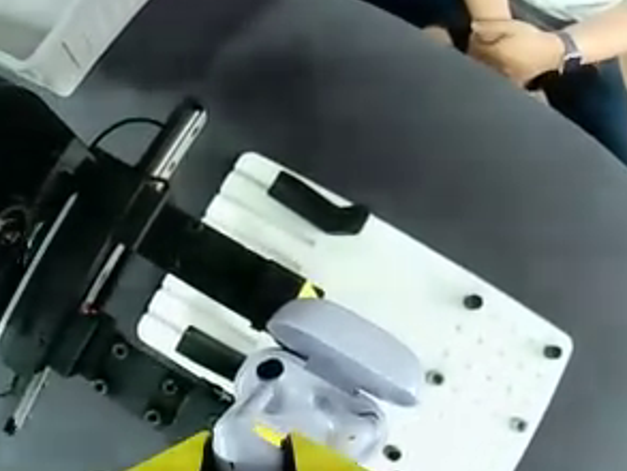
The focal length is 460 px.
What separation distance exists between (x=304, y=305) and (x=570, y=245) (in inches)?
12.16

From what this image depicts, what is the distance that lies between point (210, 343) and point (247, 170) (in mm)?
129

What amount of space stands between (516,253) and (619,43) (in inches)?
21.55

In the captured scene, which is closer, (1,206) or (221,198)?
(1,206)

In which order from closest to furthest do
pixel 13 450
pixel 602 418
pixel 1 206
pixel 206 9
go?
pixel 1 206
pixel 13 450
pixel 602 418
pixel 206 9

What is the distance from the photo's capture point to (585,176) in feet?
1.168

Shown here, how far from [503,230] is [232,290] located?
267 mm

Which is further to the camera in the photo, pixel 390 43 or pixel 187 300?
pixel 390 43

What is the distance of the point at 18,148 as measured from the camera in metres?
0.094

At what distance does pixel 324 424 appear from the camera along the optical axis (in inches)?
4.86

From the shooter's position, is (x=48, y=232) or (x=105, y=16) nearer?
(x=48, y=232)

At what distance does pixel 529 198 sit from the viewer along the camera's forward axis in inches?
13.64

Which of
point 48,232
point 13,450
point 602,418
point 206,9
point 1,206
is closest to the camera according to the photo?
point 1,206

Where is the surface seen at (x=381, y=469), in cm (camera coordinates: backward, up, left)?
(-28.3, -16.1, -5.1)

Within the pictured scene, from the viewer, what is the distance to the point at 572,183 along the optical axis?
353 mm

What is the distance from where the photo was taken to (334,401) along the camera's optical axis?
0.414 feet

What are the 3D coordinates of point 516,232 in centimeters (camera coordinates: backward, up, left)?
(-33.9, 0.5, -16.3)

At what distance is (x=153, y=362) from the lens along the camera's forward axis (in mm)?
132

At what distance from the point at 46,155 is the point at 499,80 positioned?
381 mm

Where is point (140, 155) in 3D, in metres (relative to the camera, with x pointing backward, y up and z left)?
(-0.338, 0.066, 0.135)

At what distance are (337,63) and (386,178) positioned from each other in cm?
11.1

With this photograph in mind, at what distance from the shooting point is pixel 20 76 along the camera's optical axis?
0.349m

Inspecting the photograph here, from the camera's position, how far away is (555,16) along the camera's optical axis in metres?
0.715
